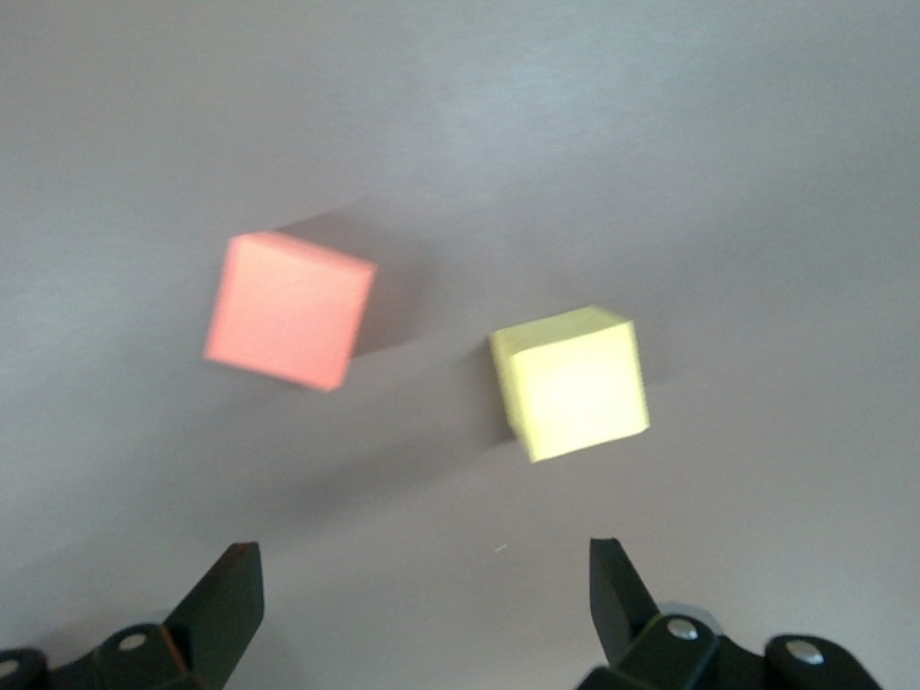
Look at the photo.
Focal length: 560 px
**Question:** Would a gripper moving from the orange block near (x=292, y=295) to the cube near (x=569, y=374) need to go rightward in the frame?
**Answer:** Yes.

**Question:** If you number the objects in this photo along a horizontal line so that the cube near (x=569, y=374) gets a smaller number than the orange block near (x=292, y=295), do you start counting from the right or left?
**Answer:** Right.

